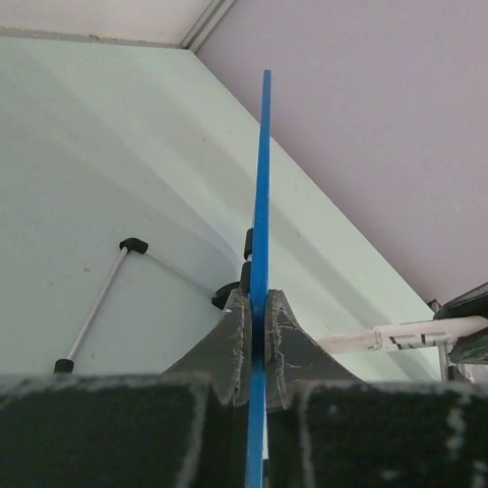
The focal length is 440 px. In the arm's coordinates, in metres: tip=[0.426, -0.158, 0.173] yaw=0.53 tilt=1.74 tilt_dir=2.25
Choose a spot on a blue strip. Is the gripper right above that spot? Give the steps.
Blue strip: pixel (258, 292)
Spot straight below the gripper: (48, 480)
Offset right in the image ~ -0.007 m, after correcting for the viewing angle (in raw pixels, the point is right of the landing spot)
Offset up in the image ~ -0.006 m, after correcting for the viewing angle (in raw pixels, the point is above the landing spot)
Image right, in the arm's axes = (cos(yaw), sin(yaw)) = (cos(0.53), sin(0.53)) = (0.863, 0.506)
Image up, in the arm's axes = (-sin(yaw), cos(yaw)) = (-0.506, 0.863)
Move = offset right * image right + offset up * image up = -0.007 * (0.863, 0.506) + (-0.006) * (-0.506, 0.863) = (-0.003, -0.009) m
New position = tip + move = (0.426, -0.158) + (-0.003, -0.009) = (0.423, -0.167) m
Distance to move = sqrt((-0.003)**2 + (-0.009)**2) = 0.009 m
Lined up (within 0.02 m)? 0.009 < 0.02, so yes
